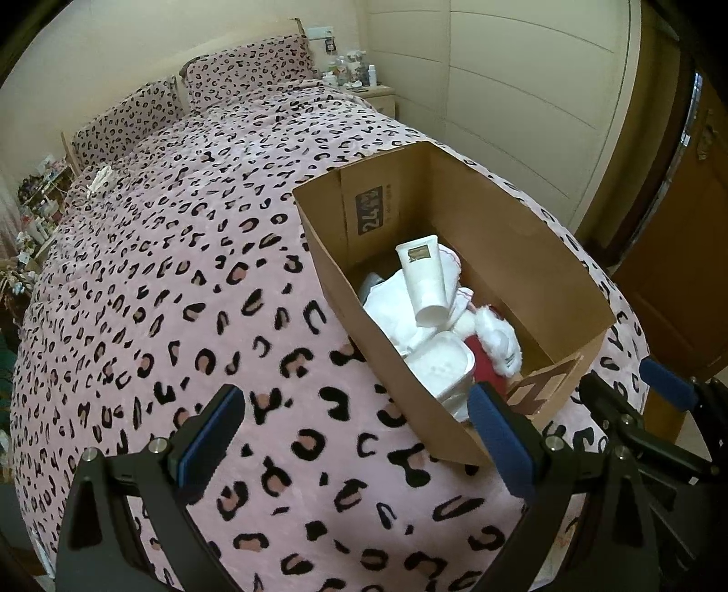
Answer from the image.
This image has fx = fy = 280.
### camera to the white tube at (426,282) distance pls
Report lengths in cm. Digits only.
23.0

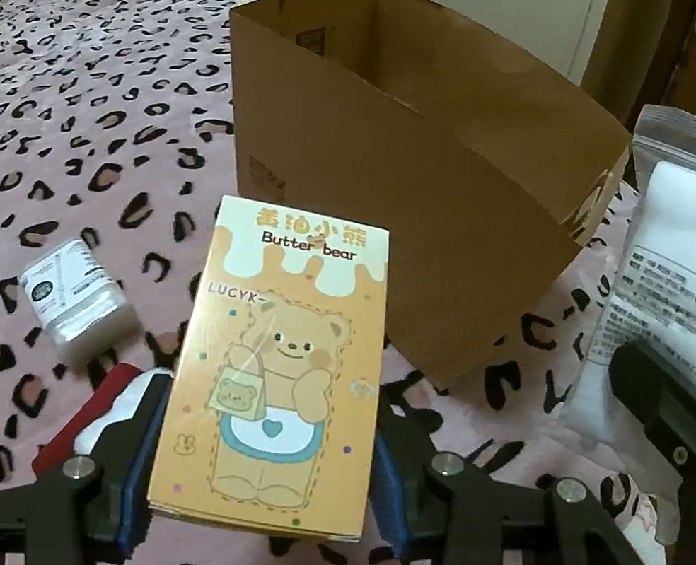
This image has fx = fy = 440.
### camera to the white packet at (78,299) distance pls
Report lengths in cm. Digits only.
24.6

